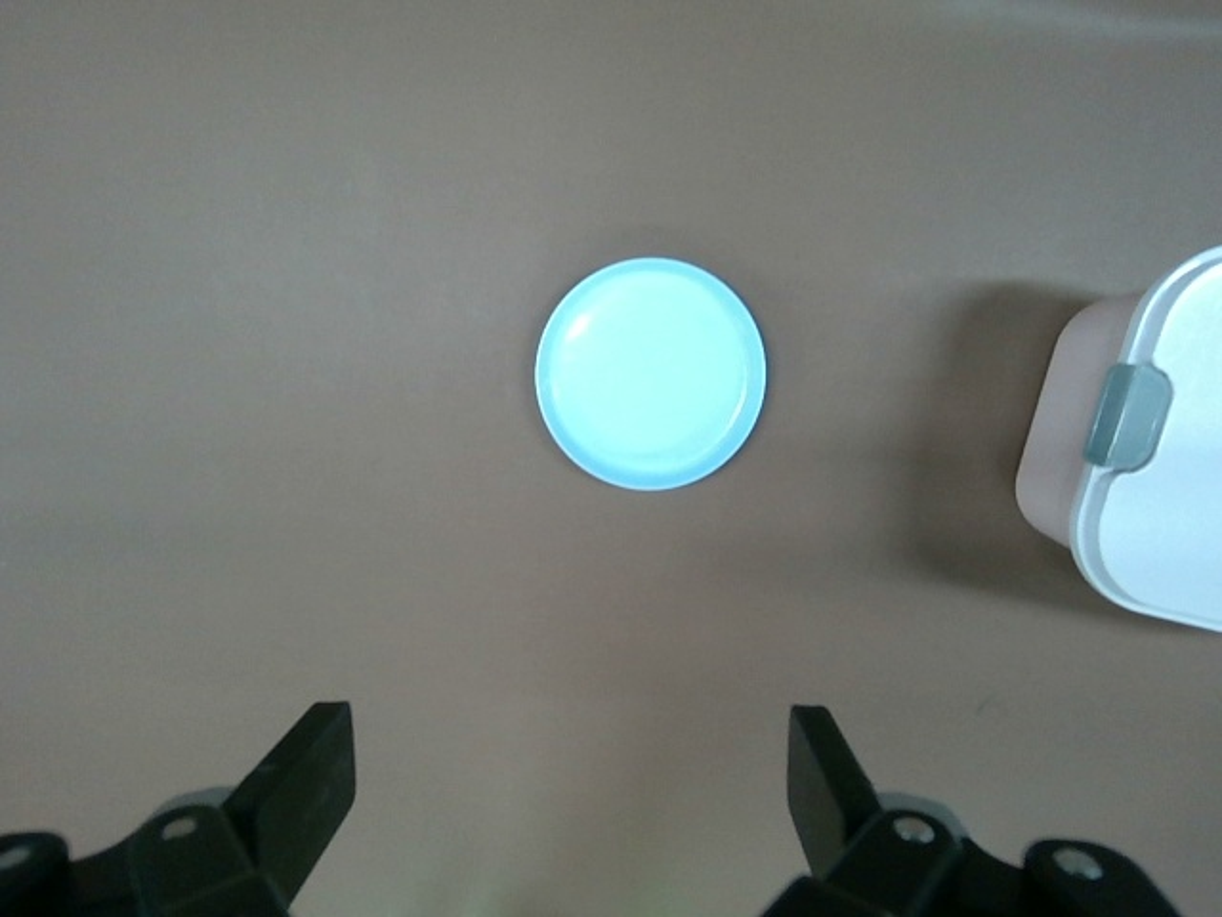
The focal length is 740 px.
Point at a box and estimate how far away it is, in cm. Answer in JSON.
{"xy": [1146, 459], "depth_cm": 45.7}
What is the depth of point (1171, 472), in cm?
46.0
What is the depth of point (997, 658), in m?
0.642
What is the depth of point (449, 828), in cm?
68.7
